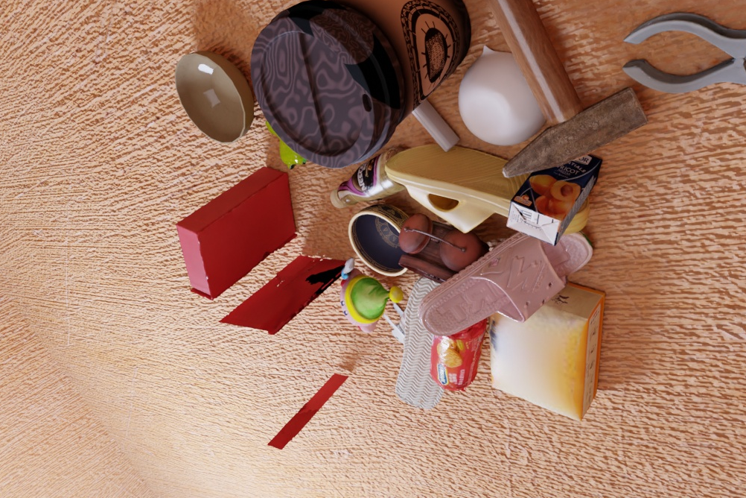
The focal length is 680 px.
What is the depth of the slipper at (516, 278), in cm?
86.2
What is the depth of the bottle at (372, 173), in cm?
100.1
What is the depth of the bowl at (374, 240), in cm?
103.1
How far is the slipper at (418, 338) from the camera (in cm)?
110.6
